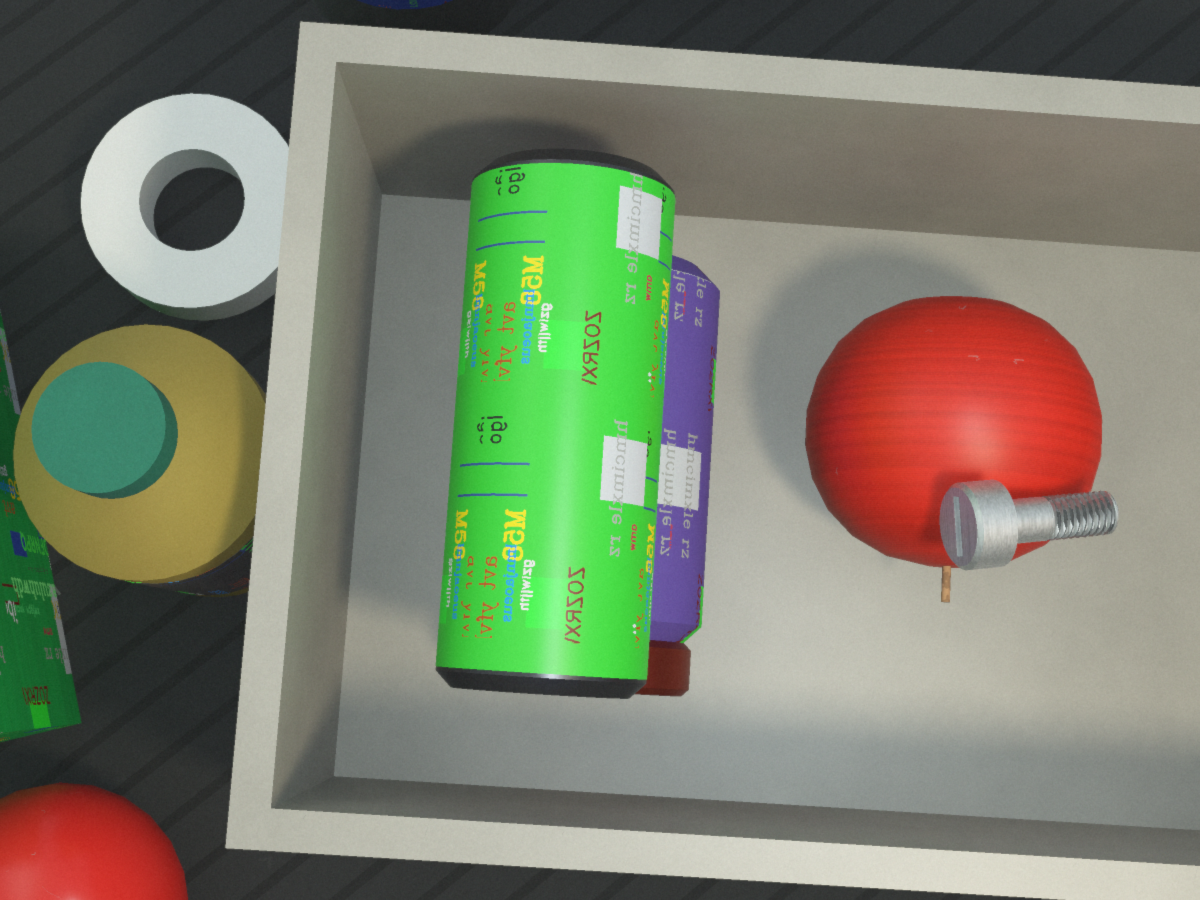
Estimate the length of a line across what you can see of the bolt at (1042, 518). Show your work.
Physical size: about 4.7 cm
Edges: (940, 528), (1118, 512)
Size in the image = sqrt((1118 - 940)^2 + (528 - 512)^2) = 179 px
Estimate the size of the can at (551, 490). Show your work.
Physical size: about 13.3 cm
Edges: (540, 694), (572, 149)
Size in the image = sqrt((572 - 540)^2 + (694 - 149)^2) = 546 px
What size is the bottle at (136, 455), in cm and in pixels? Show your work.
Physical size: about 6.4 cm
Edges: (125, 580), (148, 325)
Size in the image = sqrt((148 - 125)^2 + (580 - 325)^2) = 256 px
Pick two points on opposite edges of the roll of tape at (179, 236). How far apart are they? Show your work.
Physical size: about 6.9 cm
Edges: (172, 315), (192, 94)
Size in the image = sqrt((192 - 172)^2 + (315 - 94)^2) = 222 px
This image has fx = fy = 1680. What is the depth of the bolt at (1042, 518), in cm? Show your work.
Depth = focal length * physical size / size in the image = 1680 * 4.7 / 179 = 44.1 cm
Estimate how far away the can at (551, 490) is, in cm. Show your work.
Depth = focal length * physical size / size in the image = 1680 * 13.3 / 546 = 40.9 cm
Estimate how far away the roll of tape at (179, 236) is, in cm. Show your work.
Depth = focal length * physical size / size in the image = 1680 * 6.9 / 222 = 52.2 cm
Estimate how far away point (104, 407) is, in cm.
37.9
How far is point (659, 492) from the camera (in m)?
0.459
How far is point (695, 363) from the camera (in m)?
0.471
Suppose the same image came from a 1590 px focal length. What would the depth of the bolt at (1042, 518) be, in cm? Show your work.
Depth = focal length * physical size / size in the image = 1590 * 4.7 / 179 = 41.7 cm
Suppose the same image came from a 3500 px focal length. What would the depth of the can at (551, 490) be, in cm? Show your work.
Depth = focal length * physical size / size in the image = 3500 * 13.3 / 546 = 85.3 cm
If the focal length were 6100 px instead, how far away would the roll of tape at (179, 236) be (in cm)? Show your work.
Depth = focal length * physical size / size in the image = 6100 * 6.9 / 222 = 189.6 cm
